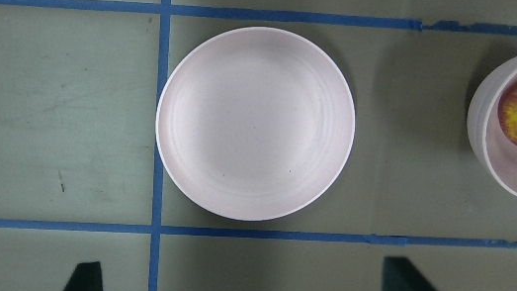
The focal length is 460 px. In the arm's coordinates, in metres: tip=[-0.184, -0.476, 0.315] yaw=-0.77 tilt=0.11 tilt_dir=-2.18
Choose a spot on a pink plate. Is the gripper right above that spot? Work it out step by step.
Pink plate: at (256, 107)
Where the gripper would land: (209, 96)
Gap right in the picture ≈ 0.049 m
Gap up in the picture ≈ -0.013 m
Picture right, in the arm's axes = (cos(yaw), sin(yaw)) = (cos(-0.77), sin(-0.77)) = (0.718, -0.696)
Picture up, in the arm's axes = (-sin(yaw), cos(yaw)) = (0.696, 0.718)
Move = gap right × picture right + gap up × picture up = 0.049 × (0.718, -0.696) + (-0.013) × (0.696, 0.718) = (0.026, -0.043) m
New position = tip + move = (-0.184, -0.476) + (0.026, -0.043) = (-0.158, -0.519) m
Distance to move = √(0.026² + (-0.043)²) = 0.050 m
Lined up (within 0.02 m)? 0.050 ≥ 0.02, so no
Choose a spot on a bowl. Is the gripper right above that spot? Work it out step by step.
Bowl: at (495, 151)
Where the gripper would land: (209, 96)
Gap right in the picture ≈ 0.298 m
Gap up in the picture ≈ -0.060 m
Picture right, in the arm's axes = (cos(yaw), sin(yaw)) = (cos(-0.77), sin(-0.77)) = (0.718, -0.696)
Picture up, in the arm's axes = (-sin(yaw), cos(yaw)) = (0.696, 0.718)
Move = gap right × picture right + gap up × picture up = 0.298 × (0.718, -0.696) + (-0.060) × (0.696, 0.718) = (0.172, -0.250) m
New position = tip + move = (-0.184, -0.476) + (0.172, -0.250) = (-0.012, -0.726) m
Distance to move = √(0.172² + (-0.250)²) = 0.303 m
Lined up (within 0.02 m)? 0.303 ≥ 0.02, so no
